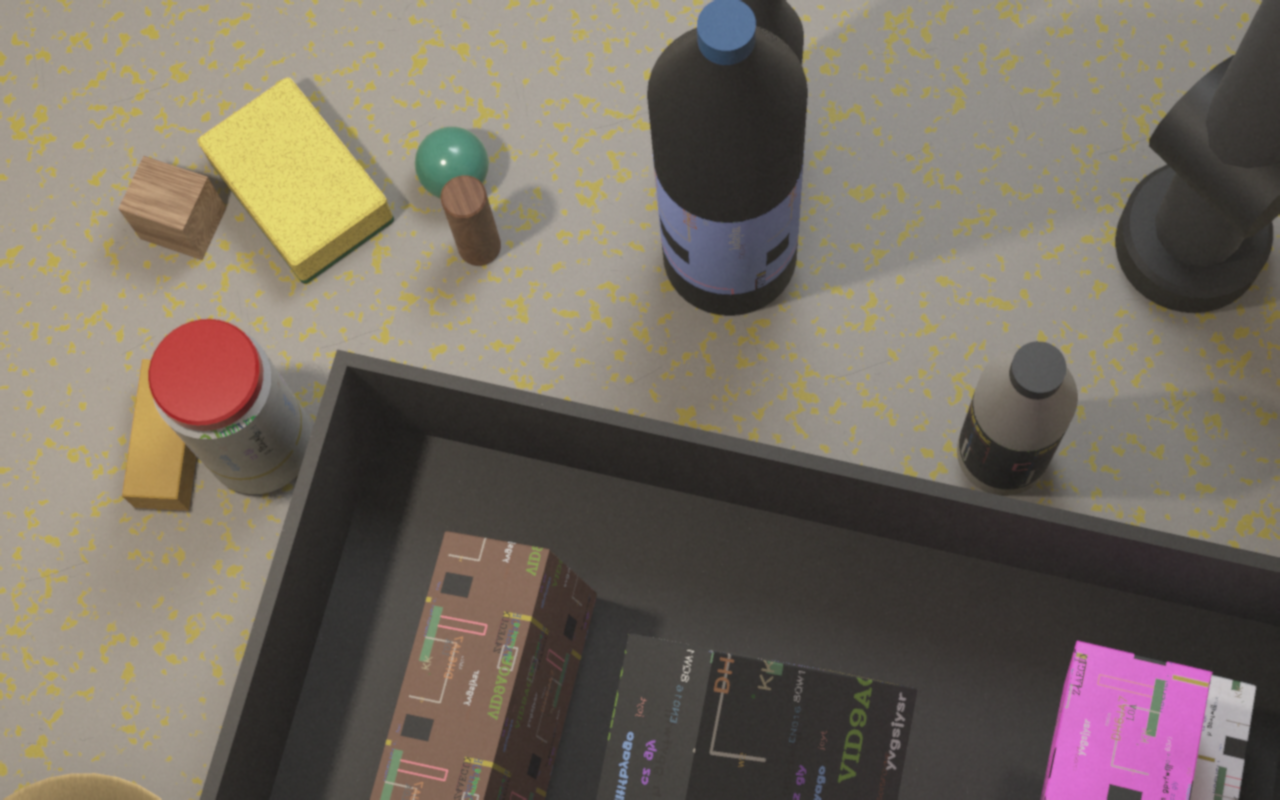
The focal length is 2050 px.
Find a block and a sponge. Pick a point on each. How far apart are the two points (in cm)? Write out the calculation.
Block: at (172, 207), depth ≈ 131.2 cm
Sponge: at (296, 180), depth ≈ 133.0 cm
Difference across the image ≈ 7.9 cm
Depth difference = 133.0 − 131.2 = 1.8 cm
Straight-line distance = √(difference across the image² + depth difference²) = √(7.9² + 1.8²) = 8.1 cm
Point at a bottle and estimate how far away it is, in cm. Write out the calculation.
Location: (728, 160)
Edge pixels: (653, 158), (803, 158)
Size in pixels = 803 − 653 = 150 px
Physical size ≈ 8.4 cm
Distance = focal length × physical size ÷ size in pixels = 2050 × 8.4 ÷ 150 = 114.8 cm
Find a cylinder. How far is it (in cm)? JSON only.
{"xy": [471, 220], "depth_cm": 127.2}
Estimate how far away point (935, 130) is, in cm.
135.9
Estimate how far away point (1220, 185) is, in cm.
115.9
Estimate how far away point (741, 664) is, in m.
0.994
